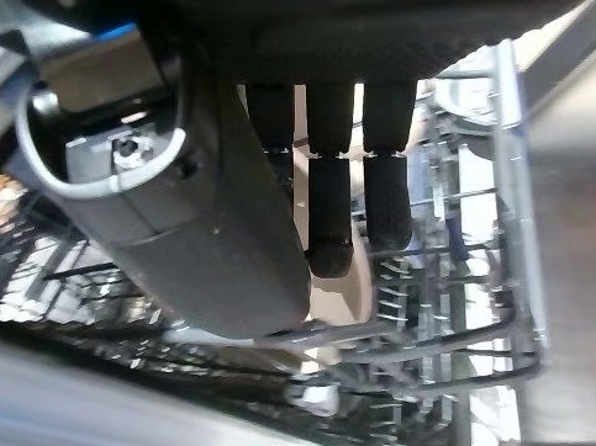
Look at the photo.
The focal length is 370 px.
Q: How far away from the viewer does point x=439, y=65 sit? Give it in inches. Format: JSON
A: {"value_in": 3.0}
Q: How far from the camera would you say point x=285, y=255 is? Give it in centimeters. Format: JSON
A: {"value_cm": 8.6}
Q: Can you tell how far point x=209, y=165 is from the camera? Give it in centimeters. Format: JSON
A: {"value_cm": 5.6}
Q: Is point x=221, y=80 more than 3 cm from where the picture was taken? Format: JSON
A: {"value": true}
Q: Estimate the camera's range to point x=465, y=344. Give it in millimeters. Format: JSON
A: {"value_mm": 158}
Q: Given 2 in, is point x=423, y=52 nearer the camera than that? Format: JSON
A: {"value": false}
